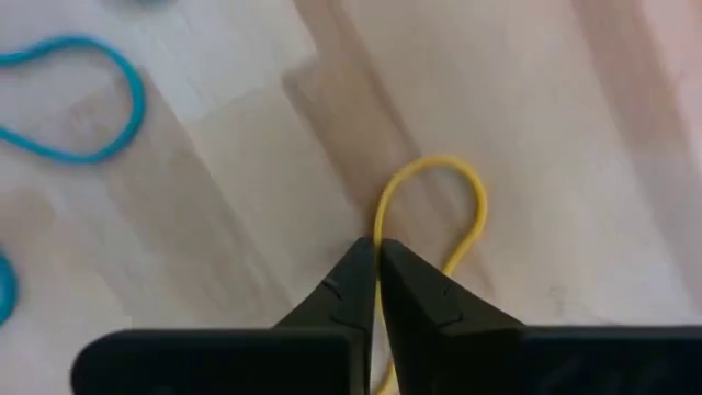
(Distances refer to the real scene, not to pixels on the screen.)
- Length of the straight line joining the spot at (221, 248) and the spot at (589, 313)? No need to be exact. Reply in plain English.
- Close to 11 centimetres.
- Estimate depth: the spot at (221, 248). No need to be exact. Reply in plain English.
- That's 9 centimetres.
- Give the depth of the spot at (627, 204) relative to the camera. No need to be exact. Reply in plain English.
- The depth is 10 centimetres.
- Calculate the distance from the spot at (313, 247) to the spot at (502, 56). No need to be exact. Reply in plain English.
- 7 centimetres or so.
